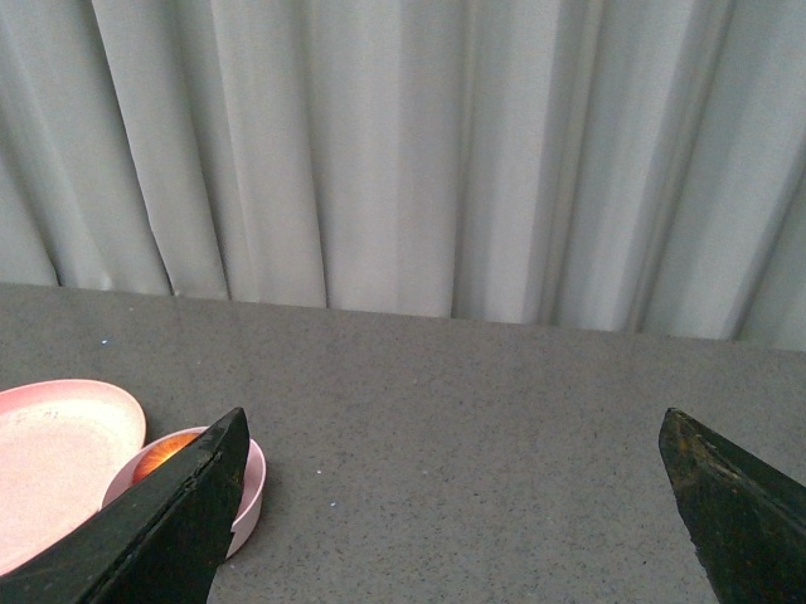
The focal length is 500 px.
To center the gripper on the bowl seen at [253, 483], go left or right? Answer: left
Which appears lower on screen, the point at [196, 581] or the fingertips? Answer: the point at [196, 581]
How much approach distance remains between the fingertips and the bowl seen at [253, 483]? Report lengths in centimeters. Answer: 20.1 centimetres
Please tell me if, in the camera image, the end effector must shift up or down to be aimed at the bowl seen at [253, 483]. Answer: down
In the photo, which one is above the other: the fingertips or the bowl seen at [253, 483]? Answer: the fingertips
